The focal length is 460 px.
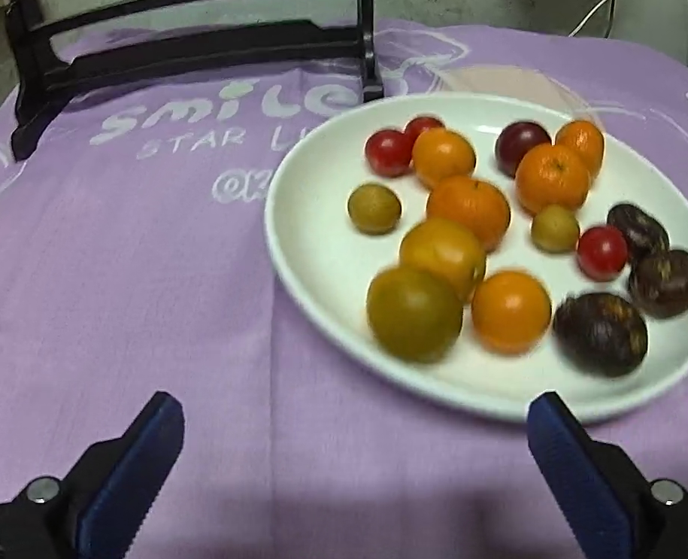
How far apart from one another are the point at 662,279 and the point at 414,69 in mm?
313

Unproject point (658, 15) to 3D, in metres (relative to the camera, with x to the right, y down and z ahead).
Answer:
(0.809, -0.676, 0.840)

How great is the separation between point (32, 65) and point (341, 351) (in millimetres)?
425

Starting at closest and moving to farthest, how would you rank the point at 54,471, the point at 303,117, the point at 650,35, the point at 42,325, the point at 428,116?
the point at 54,471
the point at 42,325
the point at 428,116
the point at 303,117
the point at 650,35

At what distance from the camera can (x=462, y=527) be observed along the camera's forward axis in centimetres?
15.2

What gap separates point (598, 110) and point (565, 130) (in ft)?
0.40

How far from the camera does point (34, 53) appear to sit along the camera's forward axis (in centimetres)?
35.0

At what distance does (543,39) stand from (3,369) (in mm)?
592

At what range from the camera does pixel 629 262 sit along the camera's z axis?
22.7cm

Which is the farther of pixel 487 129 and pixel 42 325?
pixel 487 129

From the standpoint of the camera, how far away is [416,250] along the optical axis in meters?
0.20

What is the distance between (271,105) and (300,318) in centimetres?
21.9

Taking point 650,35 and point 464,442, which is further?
point 650,35

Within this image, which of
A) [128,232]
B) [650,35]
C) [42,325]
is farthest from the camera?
[650,35]

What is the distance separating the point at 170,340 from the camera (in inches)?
8.31

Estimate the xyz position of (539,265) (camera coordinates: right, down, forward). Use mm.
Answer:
(106, -7, 236)

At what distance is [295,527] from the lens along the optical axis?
6.07 inches

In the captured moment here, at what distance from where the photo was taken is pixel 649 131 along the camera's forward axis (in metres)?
0.32

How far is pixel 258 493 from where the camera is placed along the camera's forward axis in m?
0.16

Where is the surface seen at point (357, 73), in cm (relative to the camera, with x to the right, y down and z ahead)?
(1.2, -19.7, 41.2)

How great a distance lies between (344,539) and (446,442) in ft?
0.19

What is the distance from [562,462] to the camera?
9.0 cm
